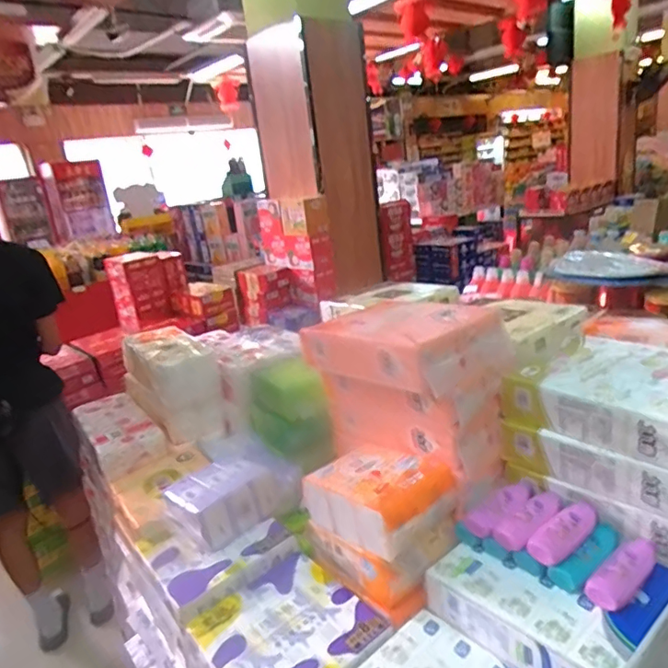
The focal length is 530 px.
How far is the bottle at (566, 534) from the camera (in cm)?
89.8
